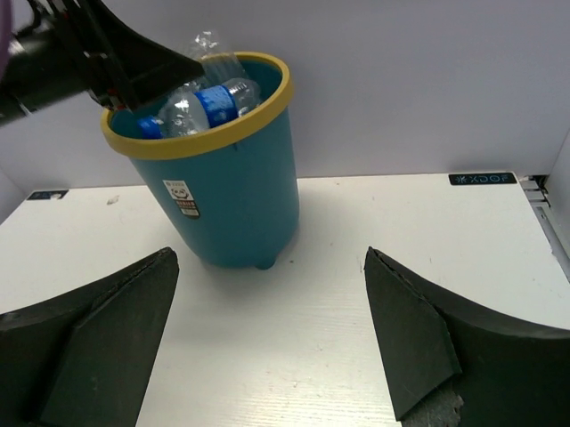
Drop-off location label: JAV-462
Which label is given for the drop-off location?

The drop-off location is labelled JAV-462.

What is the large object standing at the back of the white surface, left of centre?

It is a blue bin with a yellow rim, holding plastic bottles.

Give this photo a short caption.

Plastic bottles in a blue bin

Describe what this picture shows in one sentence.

A blue bin with a yellow rim holds plastic bottles on a white surface against a grey panel, with black gripper fingers in the foreground and a blurry dark gripper-like object reaching in at the upper left.

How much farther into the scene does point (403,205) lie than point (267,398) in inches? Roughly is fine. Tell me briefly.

The camera's distance to point (403,205) is greater than its distance to point (267,398) by 8 in.

